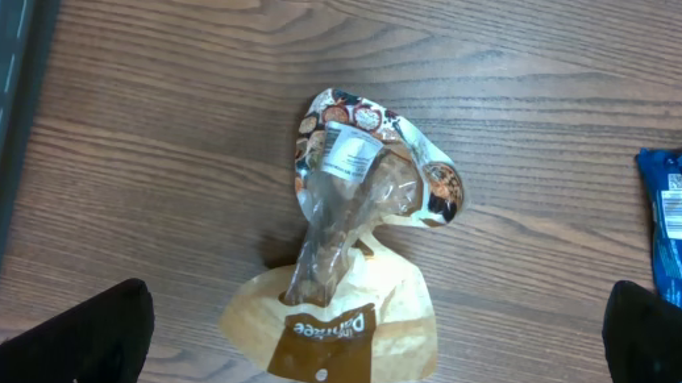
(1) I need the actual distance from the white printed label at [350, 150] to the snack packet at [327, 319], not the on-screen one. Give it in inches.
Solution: 5 inches
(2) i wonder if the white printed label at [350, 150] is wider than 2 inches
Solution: no
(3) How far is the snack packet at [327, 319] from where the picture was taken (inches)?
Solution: 11 inches
